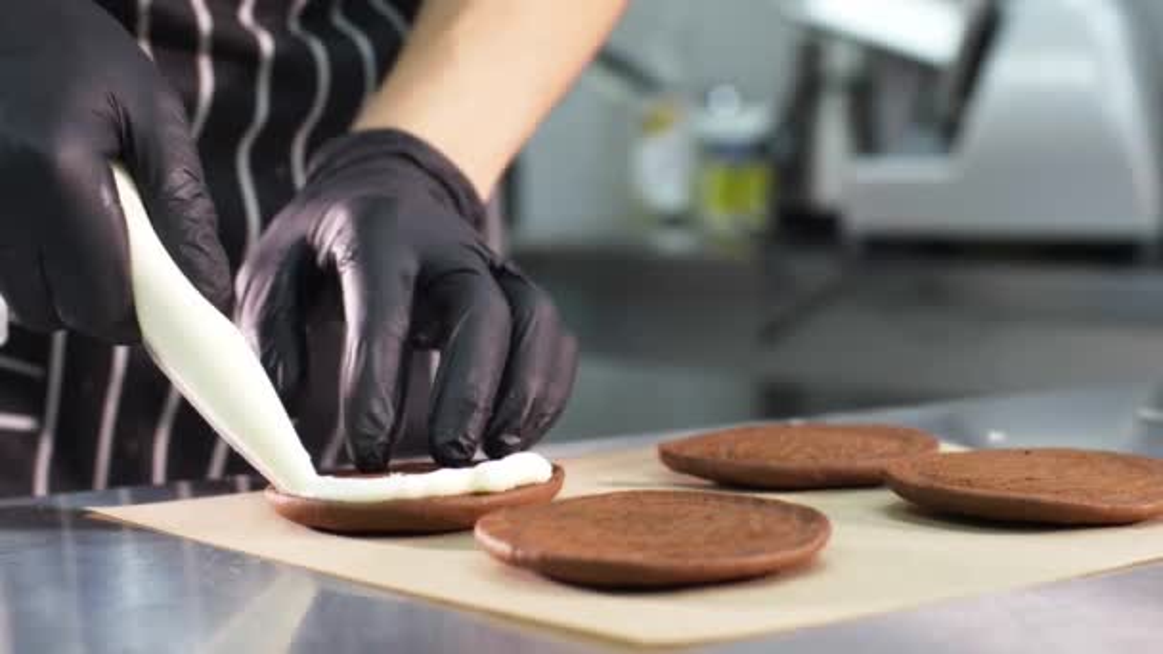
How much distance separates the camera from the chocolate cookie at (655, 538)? Approximately 71.4 cm.
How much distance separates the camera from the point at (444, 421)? Approximately 83.5 cm.
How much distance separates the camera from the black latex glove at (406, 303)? Approximately 87.5 cm.
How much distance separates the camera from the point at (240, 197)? Approximately 106.0 cm.
